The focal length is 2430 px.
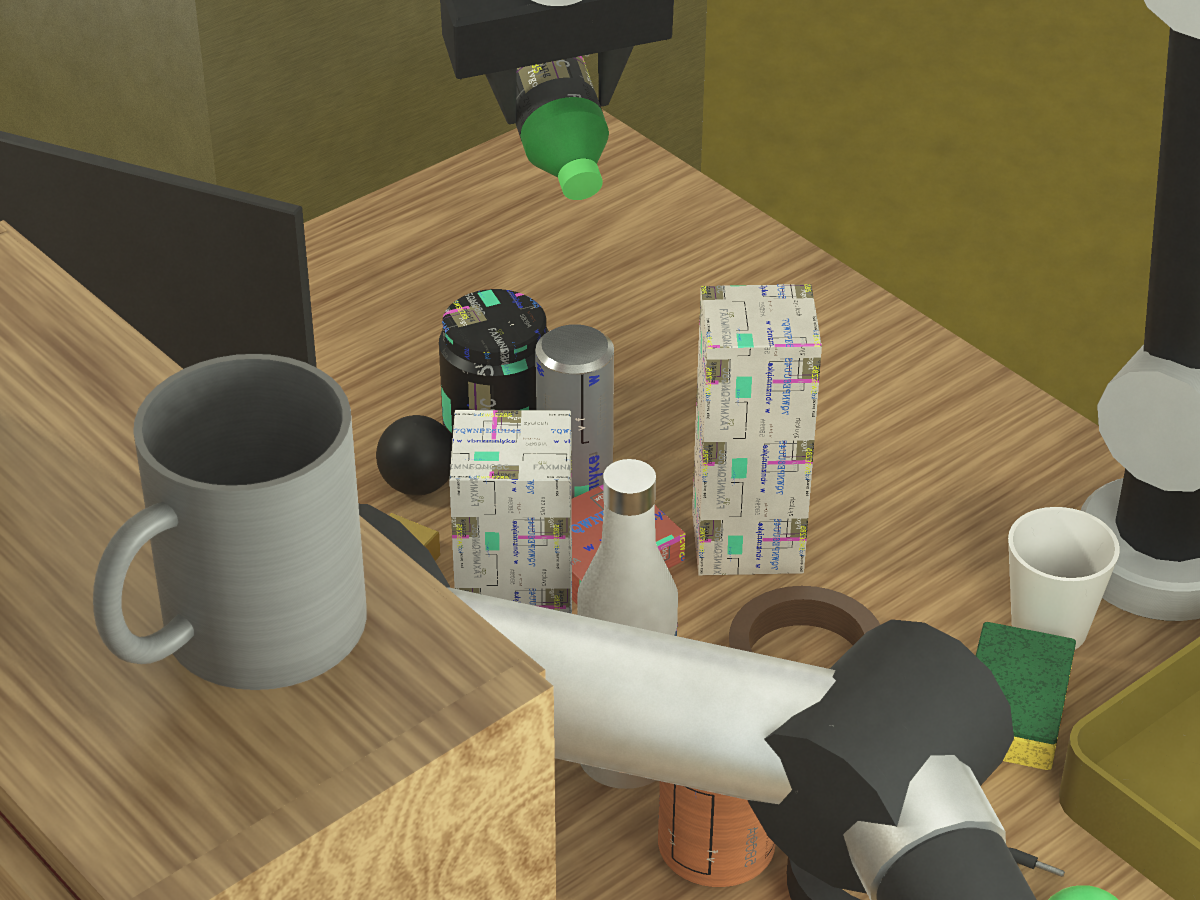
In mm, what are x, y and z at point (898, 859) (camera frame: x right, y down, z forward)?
(141, 194, 1150)

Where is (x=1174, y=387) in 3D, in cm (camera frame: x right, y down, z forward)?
(35.9, -3.9, 152.1)

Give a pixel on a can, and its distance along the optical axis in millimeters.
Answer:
[582, 391], 1634 millimeters

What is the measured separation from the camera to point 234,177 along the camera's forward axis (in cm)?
241.1

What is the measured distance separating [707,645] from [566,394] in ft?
1.470

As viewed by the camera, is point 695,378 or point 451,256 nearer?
point 695,378

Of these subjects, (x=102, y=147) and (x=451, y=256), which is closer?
(x=451, y=256)

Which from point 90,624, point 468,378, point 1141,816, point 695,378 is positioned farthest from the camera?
point 695,378

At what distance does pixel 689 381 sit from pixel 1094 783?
499 millimetres

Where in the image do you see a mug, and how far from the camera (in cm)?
[243, 547], 85.7 cm

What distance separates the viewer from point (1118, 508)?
1646mm

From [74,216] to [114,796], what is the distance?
48.3 centimetres

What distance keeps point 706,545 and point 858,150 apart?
1632 mm

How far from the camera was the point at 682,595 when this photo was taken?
164.9 cm

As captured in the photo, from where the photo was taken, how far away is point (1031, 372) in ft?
9.288

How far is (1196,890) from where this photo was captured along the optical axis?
4.689 feet

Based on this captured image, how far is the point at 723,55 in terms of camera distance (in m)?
3.371

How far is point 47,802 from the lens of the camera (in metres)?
0.860

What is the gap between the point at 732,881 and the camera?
4.743 feet
